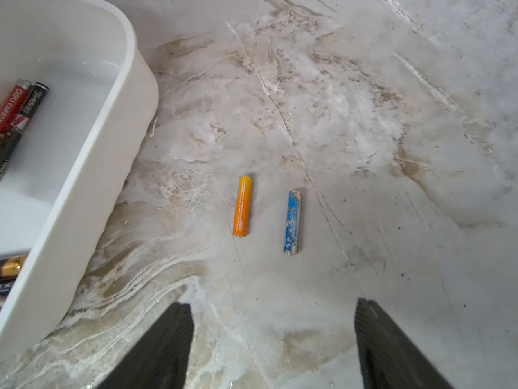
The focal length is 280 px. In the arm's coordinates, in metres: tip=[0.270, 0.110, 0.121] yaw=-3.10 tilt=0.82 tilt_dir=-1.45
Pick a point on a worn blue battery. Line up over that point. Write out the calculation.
Worn blue battery: pixel (295, 196)
Where the gripper would land: (288, 290)
Gap right in the picture: about 0.007 m
Gap up in the picture: about 0.061 m
Picture right, in the arm's axes = (cos(yaw), sin(yaw)) = (cos(-3.10), sin(-3.10)) = (-0.999, -0.042)
Picture up, in the arm's axes = (-sin(yaw), cos(yaw)) = (0.042, -0.999)
Move = gap right * picture right + gap up * picture up = 0.007 * (-0.999, -0.042) + 0.061 * (0.042, -0.999) = (-0.004, -0.061) m
New position = tip + move = (0.270, 0.110) + (-0.004, -0.061) = (0.266, 0.049) m
Distance to move = sqrt((-0.004)^2 + (-0.061)^2) = 0.061 m
Lined up to begin with (within 0.02 m)? 0.061 >= 0.02, so no
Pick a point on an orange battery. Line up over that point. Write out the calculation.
Orange battery: pixel (243, 194)
Where the gripper would land: (288, 290)
Gap right in the picture: about -0.033 m
Gap up in the picture: about 0.062 m
Picture right, in the arm's axes = (cos(yaw), sin(yaw)) = (cos(-3.10), sin(-3.10)) = (-0.999, -0.042)
Picture up, in the arm's axes = (-sin(yaw), cos(yaw)) = (0.042, -0.999)
Move = gap right * picture right + gap up * picture up = -0.033 * (-0.999, -0.042) + 0.062 * (0.042, -0.999) = (0.036, -0.061) m
New position = tip + move = (0.270, 0.110) + (0.036, -0.061) = (0.306, 0.049) m
Distance to move = sqrt(0.036^2 + (-0.061)^2) = 0.071 m
Lined up to begin with (within 0.02 m)? 0.071 >= 0.02, so no
